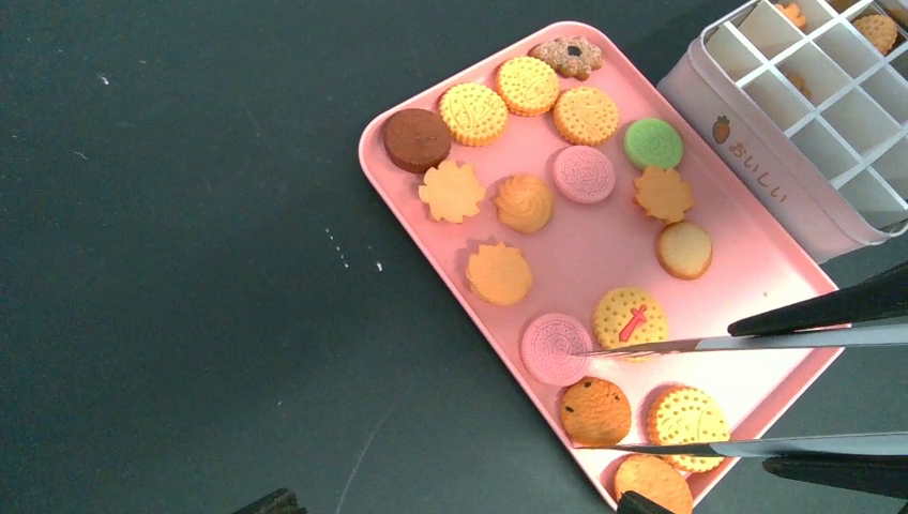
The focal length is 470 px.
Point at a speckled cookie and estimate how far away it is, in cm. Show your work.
Pixel: (595, 411)
Endpoints: (559, 411), (630, 411)
Size in the image = 630 - 559 = 71 px
Real size ≈ 4.3 cm
Depth = focal length · real size / size in the image = 470 · 4.3 / 71 = 28.5 cm
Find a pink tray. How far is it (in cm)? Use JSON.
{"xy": [600, 252], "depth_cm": 31.3}
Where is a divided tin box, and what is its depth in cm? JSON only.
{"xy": [814, 139], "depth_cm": 31.5}
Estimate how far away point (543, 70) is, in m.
0.341
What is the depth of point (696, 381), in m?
0.293
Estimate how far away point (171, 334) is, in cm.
26.7
